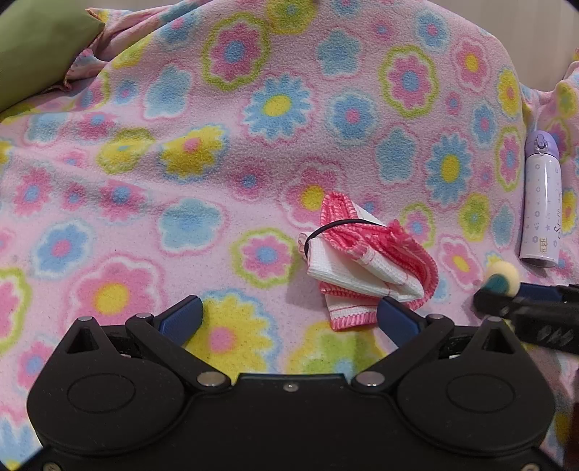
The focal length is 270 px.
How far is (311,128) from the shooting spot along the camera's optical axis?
22.3cm

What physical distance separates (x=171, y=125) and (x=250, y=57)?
100mm

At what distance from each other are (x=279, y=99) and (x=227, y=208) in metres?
0.112

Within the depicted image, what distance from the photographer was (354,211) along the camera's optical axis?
168 mm

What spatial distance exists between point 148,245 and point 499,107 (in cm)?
38.6

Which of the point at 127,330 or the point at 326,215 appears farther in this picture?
the point at 326,215

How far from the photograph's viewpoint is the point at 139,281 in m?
0.140

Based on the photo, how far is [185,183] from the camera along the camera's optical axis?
0.681ft

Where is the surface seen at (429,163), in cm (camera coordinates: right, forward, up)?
(13.9, 24.1, 7.4)

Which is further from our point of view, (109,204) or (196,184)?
(196,184)

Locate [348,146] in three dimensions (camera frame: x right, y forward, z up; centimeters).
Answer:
(5.0, 22.9, 8.1)

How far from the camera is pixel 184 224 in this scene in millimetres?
185

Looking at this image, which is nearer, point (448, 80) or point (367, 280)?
point (367, 280)

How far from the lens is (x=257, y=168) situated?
22.2 cm

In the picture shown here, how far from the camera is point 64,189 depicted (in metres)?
0.156

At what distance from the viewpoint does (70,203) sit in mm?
157

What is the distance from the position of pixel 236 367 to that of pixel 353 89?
24.4 cm

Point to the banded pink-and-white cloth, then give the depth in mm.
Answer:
[366, 261], 131 mm
